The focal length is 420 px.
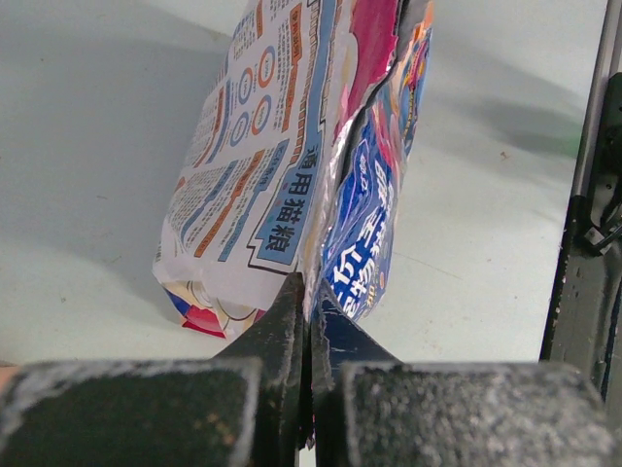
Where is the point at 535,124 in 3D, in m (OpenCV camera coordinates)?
(0.257, -0.125, 0.472)

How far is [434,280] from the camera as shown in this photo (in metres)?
0.421

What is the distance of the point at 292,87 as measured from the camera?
194 millimetres

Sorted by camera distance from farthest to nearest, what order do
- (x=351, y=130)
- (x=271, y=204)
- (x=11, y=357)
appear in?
1. (x=11, y=357)
2. (x=271, y=204)
3. (x=351, y=130)

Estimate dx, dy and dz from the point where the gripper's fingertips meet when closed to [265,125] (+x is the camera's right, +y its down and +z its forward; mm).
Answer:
(-22, -72, 59)

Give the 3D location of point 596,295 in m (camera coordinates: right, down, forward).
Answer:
(0.294, 0.064, 0.423)

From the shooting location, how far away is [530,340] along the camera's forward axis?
411 mm

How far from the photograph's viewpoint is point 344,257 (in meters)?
0.166

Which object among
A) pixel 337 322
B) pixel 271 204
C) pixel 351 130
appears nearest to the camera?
pixel 337 322

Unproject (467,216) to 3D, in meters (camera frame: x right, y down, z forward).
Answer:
(0.166, -0.018, 0.440)

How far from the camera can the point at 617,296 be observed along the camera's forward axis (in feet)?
1.388

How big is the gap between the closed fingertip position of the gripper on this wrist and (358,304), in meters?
0.044

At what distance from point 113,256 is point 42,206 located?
89 mm

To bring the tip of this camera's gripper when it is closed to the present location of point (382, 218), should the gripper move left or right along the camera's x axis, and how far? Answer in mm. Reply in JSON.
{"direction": "right", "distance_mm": 34}

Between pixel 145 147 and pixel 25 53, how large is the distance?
0.177 metres

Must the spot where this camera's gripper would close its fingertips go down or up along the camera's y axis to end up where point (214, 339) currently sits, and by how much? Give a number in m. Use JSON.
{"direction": "down", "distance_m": 0.081}

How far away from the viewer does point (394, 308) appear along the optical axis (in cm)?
41.1

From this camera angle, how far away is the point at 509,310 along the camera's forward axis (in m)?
0.417

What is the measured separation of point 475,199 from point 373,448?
1.483 ft

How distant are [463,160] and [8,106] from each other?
48.9 centimetres

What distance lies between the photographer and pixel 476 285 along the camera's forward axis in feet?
1.384

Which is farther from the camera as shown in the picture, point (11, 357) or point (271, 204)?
point (11, 357)

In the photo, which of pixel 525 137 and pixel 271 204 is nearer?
pixel 271 204

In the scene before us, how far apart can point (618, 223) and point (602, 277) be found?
61mm

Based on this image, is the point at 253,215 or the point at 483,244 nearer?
the point at 253,215

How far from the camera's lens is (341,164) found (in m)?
0.131

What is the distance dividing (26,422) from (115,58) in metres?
0.514
